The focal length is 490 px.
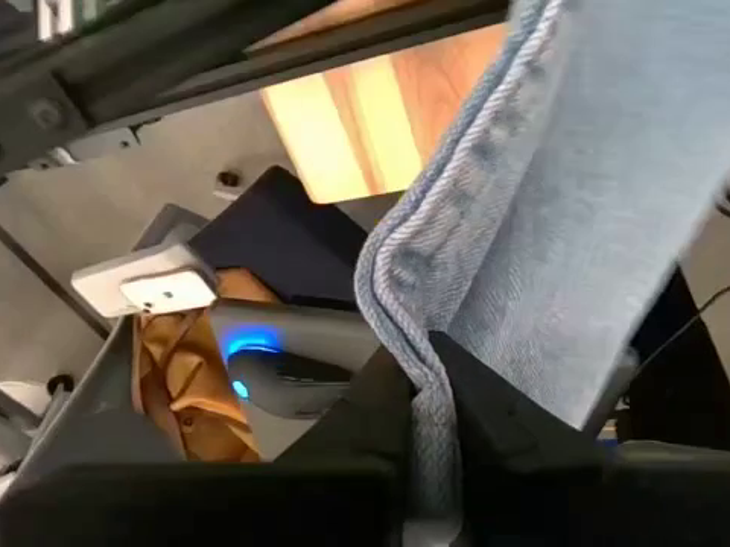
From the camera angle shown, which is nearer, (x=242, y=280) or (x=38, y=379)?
(x=242, y=280)

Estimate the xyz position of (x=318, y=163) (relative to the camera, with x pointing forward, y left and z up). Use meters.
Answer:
(0.371, 0.035, 0.083)

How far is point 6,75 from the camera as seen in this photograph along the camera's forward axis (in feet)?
0.447

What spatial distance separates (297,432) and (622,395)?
28.8 cm

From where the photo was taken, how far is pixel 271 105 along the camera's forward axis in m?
0.339

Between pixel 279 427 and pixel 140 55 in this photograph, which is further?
pixel 279 427

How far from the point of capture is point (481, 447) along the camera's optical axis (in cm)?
6.9

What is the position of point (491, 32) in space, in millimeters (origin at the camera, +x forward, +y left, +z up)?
(281, -73, 139)

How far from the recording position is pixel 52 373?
2.473 m

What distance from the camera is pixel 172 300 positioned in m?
0.749

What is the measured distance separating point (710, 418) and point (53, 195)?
1.817m

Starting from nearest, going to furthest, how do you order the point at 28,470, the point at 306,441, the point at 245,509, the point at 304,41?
the point at 245,509
the point at 306,441
the point at 304,41
the point at 28,470

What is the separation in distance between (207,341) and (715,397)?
0.766 m

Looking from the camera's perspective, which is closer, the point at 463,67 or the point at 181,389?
the point at 463,67

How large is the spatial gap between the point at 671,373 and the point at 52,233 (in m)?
1.919

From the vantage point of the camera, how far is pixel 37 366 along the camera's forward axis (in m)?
2.450

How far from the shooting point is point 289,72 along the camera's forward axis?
30.8 centimetres

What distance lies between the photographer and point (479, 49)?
11.37 inches

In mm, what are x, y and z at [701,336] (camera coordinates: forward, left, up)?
(411, -288, -54)

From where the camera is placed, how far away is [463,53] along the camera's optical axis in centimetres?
29.2

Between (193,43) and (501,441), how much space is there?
0.488ft

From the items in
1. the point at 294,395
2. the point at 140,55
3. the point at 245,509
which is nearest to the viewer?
the point at 245,509

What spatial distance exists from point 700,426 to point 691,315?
0.107 m
